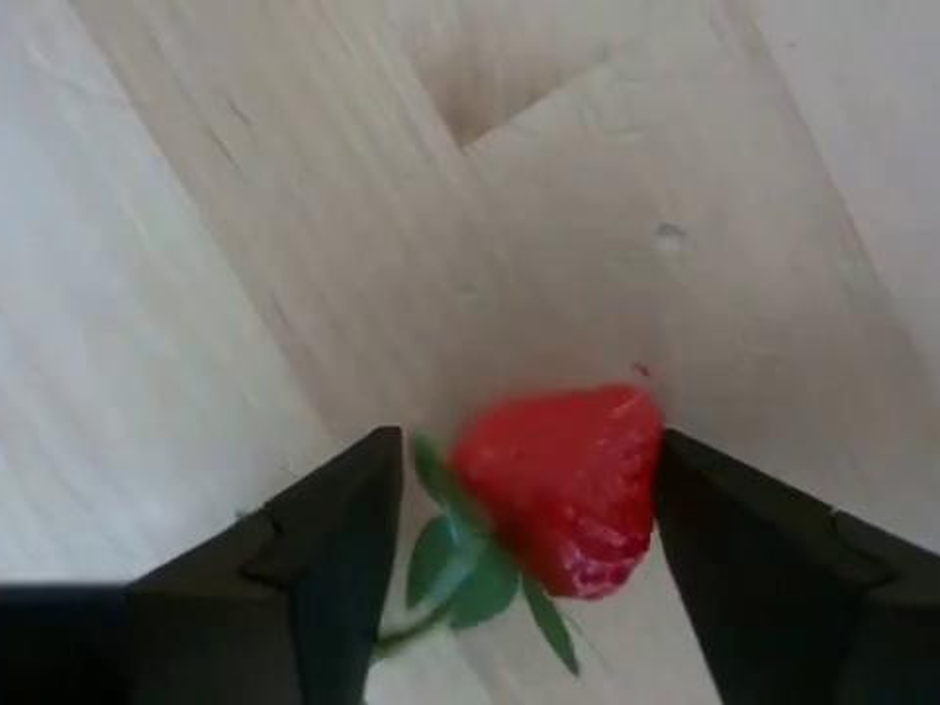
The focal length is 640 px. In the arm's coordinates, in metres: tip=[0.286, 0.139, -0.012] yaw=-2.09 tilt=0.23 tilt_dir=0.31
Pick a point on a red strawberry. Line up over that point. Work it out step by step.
Red strawberry: at (563, 484)
Spot straight below the gripper: (535, 457)
Error right in the picture ≈ 0.005 m
Error up in the picture ≈ 0.002 m
Picture right, in the arm's axes = (cos(yaw), sin(yaw)) = (cos(-2.09), sin(-2.09)) = (-0.496, -0.868)
Picture up, in the arm's axes = (-sin(yaw), cos(yaw)) = (0.868, -0.496)
Move = error right × picture right + error up × picture up = 0.005 × (-0.496, -0.868) + 0.002 × (0.868, -0.496) = (-0.001, -0.005) m
Target = tip + move = (0.286, 0.139) + (-0.001, -0.005) = (0.285, 0.134) m
Distance to move = √((-0.001)² + (-0.005)²) = 0.005 m
Already lined up (within 0.02 m)? 0.005 < 0.02, so yes
